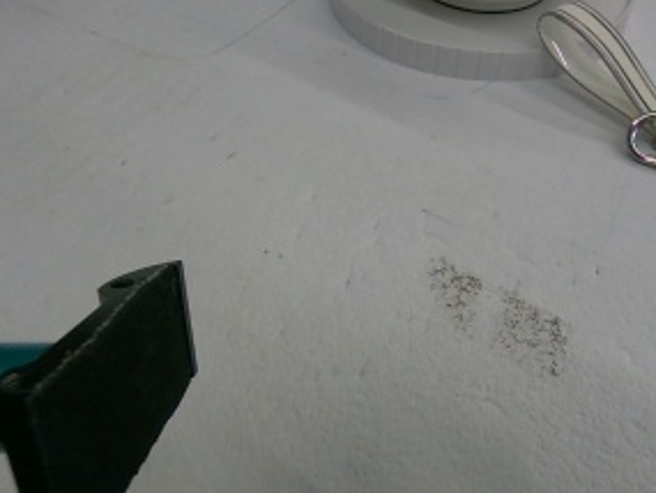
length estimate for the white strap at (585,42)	60 millimeters
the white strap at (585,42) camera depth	229 millimeters
